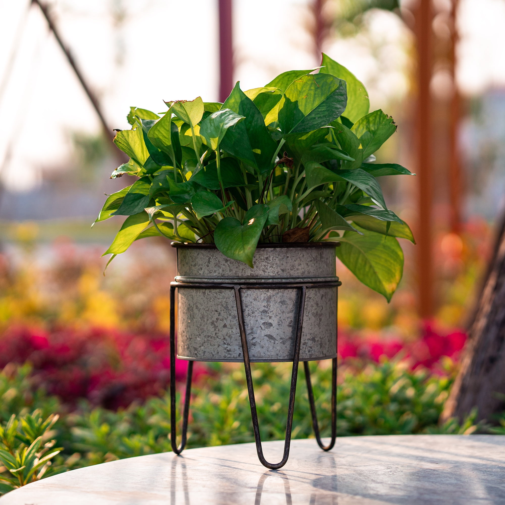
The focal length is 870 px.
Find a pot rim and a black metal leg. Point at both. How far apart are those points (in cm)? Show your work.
Pot rim: at (262, 245), depth ~ 104.3 cm
Black metal leg: at (250, 379), depth ~ 103.4 cm
Difference in the image plane ~ 16.0 cm
Depth difference = 104.3 - 103.4 = 0.9 cm
Total distance = sqrt(difference in the image plane**2 + depth difference**2) = sqrt(16.0**2 + 0.9**2) = 16.0 cm
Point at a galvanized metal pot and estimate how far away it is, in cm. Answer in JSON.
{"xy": [257, 304], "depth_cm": 104.3}
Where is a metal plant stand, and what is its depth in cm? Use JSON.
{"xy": [247, 367], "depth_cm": 102.4}
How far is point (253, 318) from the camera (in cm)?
104.2
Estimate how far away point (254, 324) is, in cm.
104.2
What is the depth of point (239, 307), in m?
1.034
